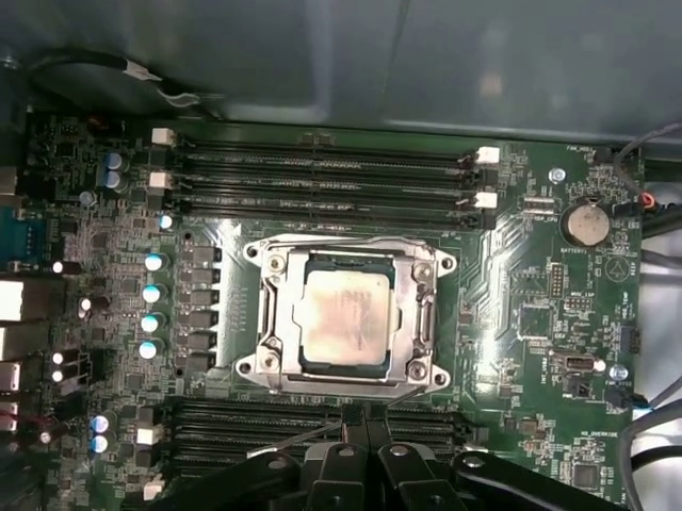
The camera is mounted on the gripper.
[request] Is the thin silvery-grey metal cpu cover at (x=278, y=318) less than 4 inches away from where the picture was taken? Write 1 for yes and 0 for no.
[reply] 0
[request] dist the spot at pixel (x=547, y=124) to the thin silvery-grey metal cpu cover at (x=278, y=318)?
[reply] 6.0 inches
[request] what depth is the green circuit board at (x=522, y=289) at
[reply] 8.1 inches
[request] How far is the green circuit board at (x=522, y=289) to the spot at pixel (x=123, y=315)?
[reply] 7.6 inches
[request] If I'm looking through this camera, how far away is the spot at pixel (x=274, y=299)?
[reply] 7.8 inches
